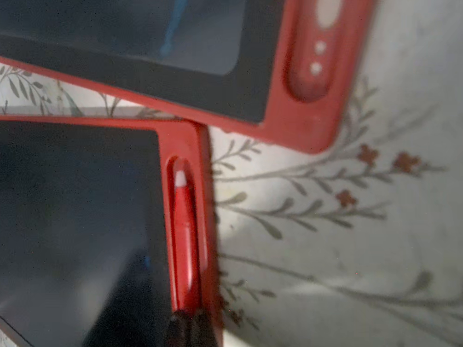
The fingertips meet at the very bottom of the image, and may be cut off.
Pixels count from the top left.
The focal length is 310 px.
**Quick one: is the floral table cover at pixel [435, 258] leftward of the tool tip? Answer in JSON.**
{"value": false}

**How far in the gripper's pointing direction does the red stylus at pixel [187, 276] lie beyond the fingertips? Report lengths in centimetres. Answer in JSON.**
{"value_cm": 0.5}

**For alignment with the floral table cover at pixel [435, 258], how much vertical motion in the tool frame does the gripper need? Report lengths in centimetres. Answer in JSON. Positive means up.**
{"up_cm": 4.4}

**Estimate how far from the lens the floral table cover at pixel [435, 258] is. Report lengths in centimetres. Answer in JSON.**
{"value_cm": 6.0}

**How much do the fingers need to go left or right to get in line with the red stylus at pixel [187, 276]? Report lengths in centimetres. Answer in JSON. Use signs: + is right.**
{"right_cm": -0.3}

